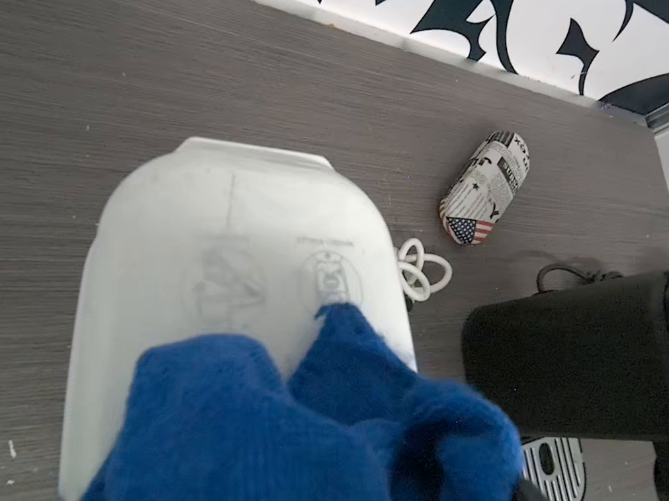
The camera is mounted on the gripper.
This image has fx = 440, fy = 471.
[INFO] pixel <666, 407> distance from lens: 29 centimetres
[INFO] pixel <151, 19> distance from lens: 39 centimetres
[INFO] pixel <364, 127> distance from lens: 47 centimetres
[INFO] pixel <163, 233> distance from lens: 11 centimetres
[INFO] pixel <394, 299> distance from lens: 14 centimetres
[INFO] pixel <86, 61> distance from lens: 36 centimetres
